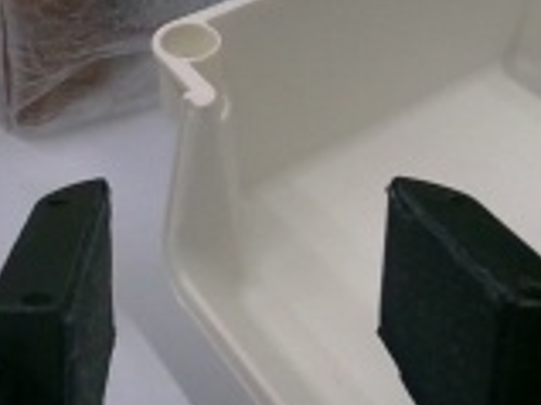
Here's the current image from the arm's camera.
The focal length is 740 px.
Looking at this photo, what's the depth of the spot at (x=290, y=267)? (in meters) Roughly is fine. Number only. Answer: 0.25
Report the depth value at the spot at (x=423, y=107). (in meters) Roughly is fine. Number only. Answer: 0.30
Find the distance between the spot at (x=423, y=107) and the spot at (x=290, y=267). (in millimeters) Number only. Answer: 95
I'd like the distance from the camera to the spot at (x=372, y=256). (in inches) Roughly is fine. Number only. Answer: 10
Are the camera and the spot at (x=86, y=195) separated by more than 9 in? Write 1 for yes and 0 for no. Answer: 0
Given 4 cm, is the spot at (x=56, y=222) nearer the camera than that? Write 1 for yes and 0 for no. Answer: 0
